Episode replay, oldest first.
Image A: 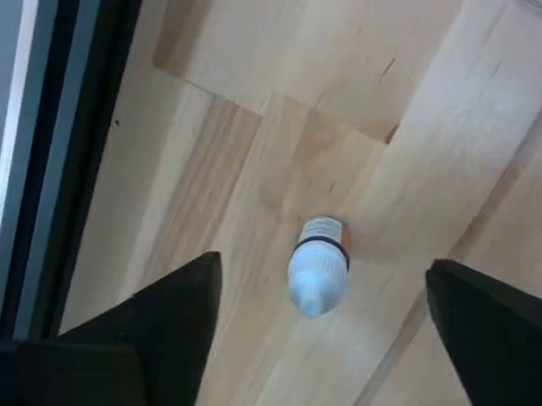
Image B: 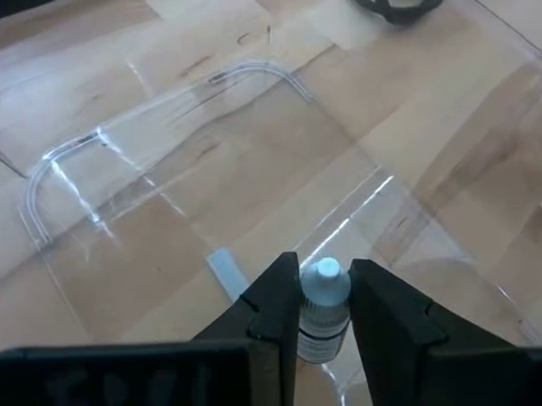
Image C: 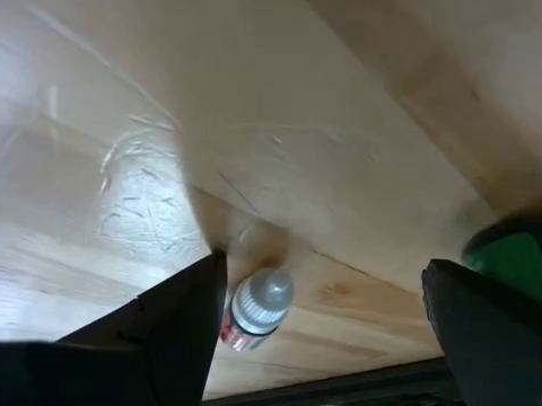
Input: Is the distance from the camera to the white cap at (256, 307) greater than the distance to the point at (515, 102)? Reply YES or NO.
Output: YES
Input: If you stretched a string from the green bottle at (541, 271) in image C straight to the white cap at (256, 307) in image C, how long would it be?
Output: 3.1 in
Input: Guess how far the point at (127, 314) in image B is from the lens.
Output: 5.6 in
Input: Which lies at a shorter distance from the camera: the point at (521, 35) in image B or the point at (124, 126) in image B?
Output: the point at (124, 126) in image B
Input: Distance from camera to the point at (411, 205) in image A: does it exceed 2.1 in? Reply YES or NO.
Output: YES
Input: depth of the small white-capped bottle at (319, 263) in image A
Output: 4.1 in
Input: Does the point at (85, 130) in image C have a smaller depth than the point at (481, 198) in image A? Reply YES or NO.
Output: YES
